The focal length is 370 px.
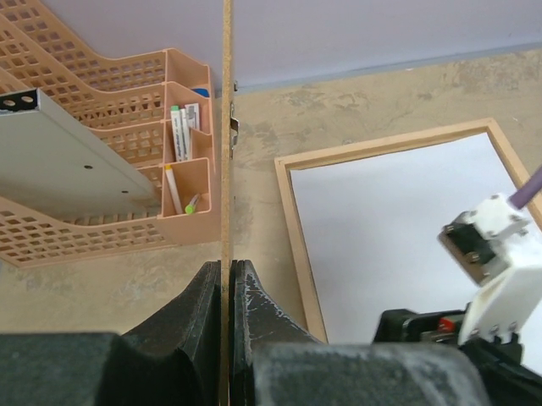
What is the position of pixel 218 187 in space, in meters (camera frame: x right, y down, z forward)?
(-0.074, -0.022, 0.509)

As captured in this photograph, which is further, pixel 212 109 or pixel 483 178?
pixel 212 109

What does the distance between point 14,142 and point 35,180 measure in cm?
8.3

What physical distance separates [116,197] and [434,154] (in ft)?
1.512

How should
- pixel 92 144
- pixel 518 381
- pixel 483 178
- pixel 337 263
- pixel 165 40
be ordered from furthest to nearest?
pixel 165 40
pixel 483 178
pixel 337 263
pixel 92 144
pixel 518 381

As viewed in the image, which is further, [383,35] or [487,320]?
[383,35]

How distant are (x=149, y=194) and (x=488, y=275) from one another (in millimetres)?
386

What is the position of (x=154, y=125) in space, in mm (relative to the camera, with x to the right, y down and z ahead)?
(-170, -112, 519)

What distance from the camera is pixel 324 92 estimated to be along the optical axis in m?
0.645

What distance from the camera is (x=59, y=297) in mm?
497

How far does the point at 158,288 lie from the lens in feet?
1.617

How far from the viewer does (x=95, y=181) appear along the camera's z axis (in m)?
0.393

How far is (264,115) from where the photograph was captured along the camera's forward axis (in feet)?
2.068

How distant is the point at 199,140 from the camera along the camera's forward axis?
55.2cm

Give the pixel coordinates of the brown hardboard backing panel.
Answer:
(228, 127)

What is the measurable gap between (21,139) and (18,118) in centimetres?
3.3

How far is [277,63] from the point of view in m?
0.655

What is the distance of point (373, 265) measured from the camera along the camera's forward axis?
487 millimetres
